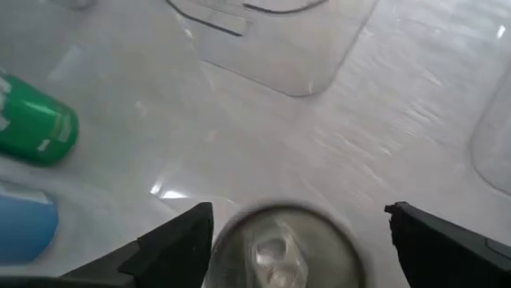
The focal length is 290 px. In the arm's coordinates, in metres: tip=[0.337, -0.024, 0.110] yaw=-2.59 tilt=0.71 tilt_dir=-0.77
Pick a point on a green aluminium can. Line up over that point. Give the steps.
Green aluminium can: at (29, 122)
Spot straight below the gripper: (322, 239)
Error right in the image ≈ -0.226 m
Error up in the image ≈ 0.089 m
Image right, in the arm's axes = (cos(yaw), sin(yaw)) = (cos(-2.59), sin(-2.59)) = (-0.852, -0.524)
Image up, in the arm's axes = (-sin(yaw), cos(yaw)) = (0.524, -0.852)
Move = error right × image right + error up × image up = -0.226 × (-0.852, -0.524) + 0.089 × (0.524, -0.852) = (0.239, 0.043) m
Target = tip + move = (0.337, -0.024) + (0.239, 0.043) = (0.576, 0.019) m
Distance to move = √(0.239² + 0.043²) = 0.243 m
Lined up before the move (within 0.02 m)? 0.243 ≥ 0.02, so no
